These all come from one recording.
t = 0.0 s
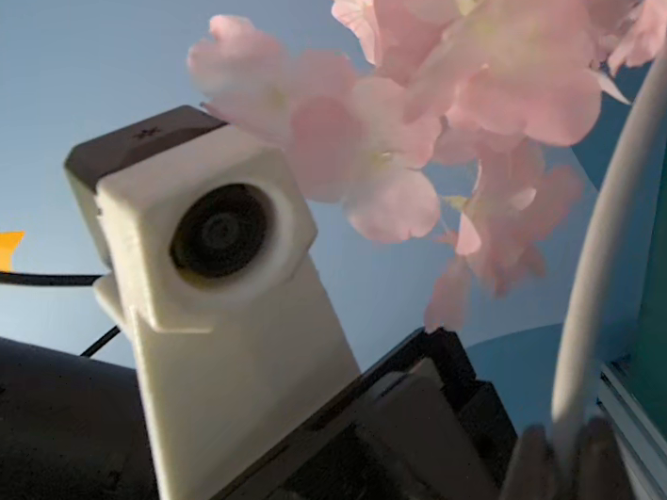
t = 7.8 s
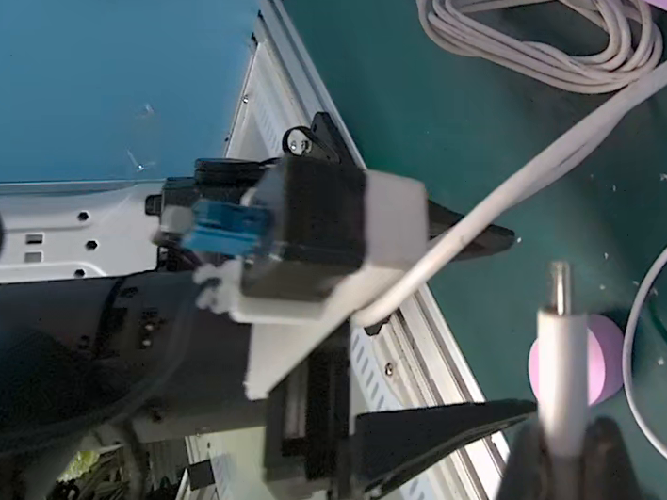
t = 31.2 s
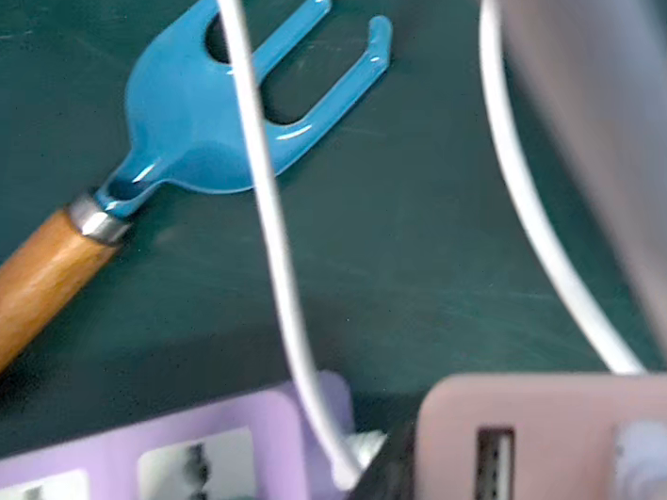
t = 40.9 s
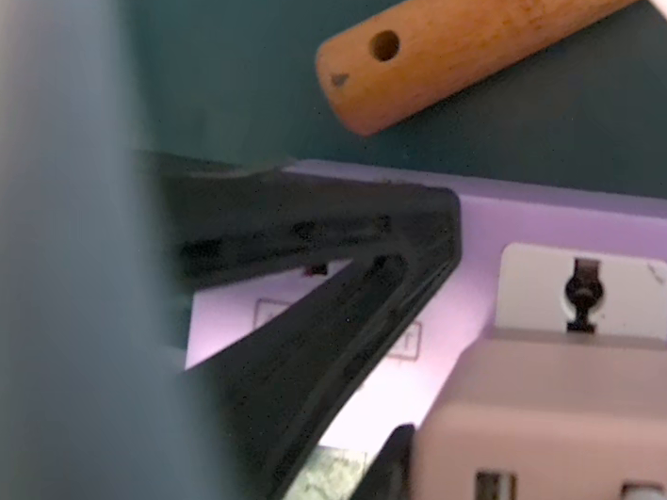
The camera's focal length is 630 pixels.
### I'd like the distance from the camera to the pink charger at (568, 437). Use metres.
about 0.076 m

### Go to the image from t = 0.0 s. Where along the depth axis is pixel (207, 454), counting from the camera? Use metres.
about 0.165 m

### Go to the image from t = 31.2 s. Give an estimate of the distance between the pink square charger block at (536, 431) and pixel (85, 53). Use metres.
about 0.251 m

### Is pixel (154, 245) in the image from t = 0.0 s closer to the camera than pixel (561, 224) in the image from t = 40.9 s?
nope

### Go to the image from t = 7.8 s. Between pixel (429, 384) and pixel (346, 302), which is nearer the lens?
pixel (346, 302)

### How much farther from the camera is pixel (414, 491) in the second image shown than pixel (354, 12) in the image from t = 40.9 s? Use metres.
0.370 m

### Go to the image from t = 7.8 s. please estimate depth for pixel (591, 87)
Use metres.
about 0.313 m

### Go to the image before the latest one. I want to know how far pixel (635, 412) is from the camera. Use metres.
about 0.079 m

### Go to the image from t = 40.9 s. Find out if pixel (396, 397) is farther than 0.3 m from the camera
nope

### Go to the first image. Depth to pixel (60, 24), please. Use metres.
about 0.651 m

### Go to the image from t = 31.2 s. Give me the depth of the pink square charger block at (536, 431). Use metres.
about 0.084 m

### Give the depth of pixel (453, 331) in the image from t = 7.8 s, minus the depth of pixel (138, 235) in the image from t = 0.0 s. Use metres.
0.328 m

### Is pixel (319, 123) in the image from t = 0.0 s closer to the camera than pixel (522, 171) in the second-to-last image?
yep

